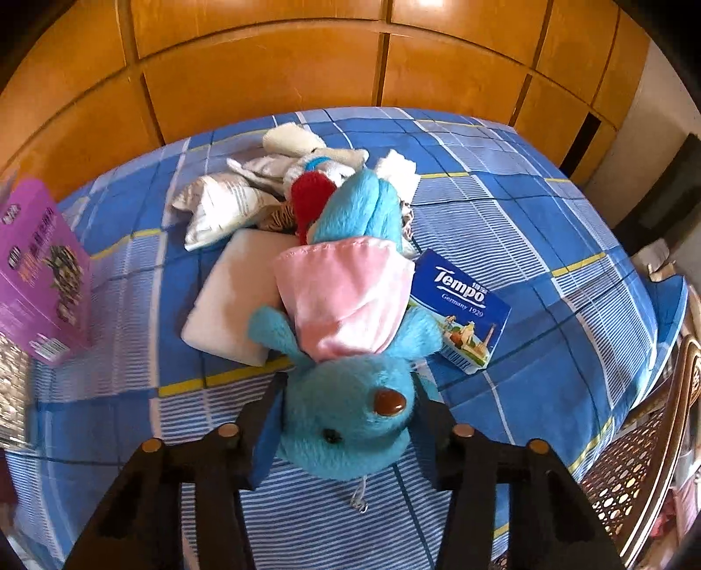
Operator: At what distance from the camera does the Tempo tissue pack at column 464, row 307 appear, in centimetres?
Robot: 15.1
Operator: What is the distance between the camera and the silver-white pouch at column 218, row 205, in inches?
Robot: 6.9
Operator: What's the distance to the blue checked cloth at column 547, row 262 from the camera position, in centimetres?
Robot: 21.5
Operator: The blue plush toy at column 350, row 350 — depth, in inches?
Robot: 4.3
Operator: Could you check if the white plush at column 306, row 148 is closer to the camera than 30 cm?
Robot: Yep
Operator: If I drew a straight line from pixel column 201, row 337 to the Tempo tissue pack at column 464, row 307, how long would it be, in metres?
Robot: 0.161
